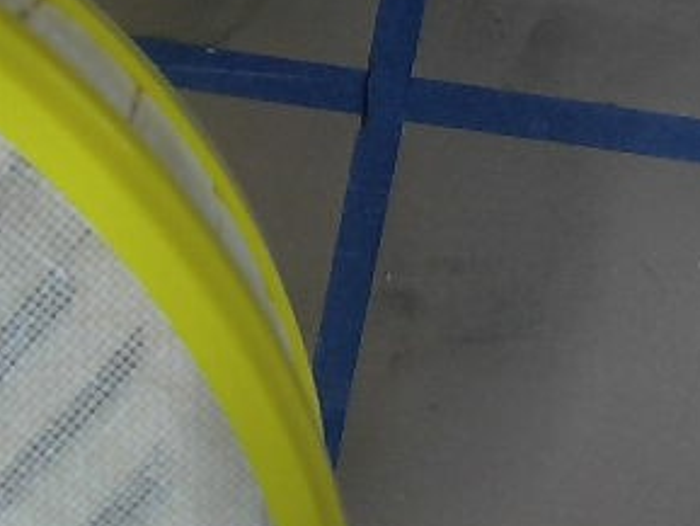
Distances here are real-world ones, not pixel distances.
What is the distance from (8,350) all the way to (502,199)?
0.418 ft

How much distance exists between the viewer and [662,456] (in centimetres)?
28.6

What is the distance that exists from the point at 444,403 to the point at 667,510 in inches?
2.54

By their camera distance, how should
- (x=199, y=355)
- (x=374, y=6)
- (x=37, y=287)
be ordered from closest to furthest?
(x=199, y=355) < (x=37, y=287) < (x=374, y=6)

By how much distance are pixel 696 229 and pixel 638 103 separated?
0.03 m

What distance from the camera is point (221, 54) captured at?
240 millimetres

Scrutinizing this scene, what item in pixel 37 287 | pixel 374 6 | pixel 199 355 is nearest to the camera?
pixel 199 355

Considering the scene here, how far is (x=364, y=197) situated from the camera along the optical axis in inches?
10.03

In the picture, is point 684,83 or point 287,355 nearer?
point 287,355

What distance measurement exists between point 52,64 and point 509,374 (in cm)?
17.4

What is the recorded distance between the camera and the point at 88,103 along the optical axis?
12.3 cm

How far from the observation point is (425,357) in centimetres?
26.9

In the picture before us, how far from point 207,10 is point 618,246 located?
0.360ft

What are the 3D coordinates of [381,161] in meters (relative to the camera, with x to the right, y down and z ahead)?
(0.007, -0.023, 0.253)

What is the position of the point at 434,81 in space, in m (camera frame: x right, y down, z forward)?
(0.019, -0.040, 0.249)

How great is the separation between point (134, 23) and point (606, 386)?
0.462ft

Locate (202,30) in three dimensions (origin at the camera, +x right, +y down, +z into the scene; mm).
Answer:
(-32, -50, 238)

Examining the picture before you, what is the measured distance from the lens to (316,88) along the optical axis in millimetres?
246

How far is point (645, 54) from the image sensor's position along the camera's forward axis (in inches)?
9.98

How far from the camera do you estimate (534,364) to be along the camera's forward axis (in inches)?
10.76

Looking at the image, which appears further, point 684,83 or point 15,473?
point 684,83

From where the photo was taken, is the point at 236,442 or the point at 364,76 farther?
the point at 364,76

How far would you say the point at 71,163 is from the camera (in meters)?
0.12
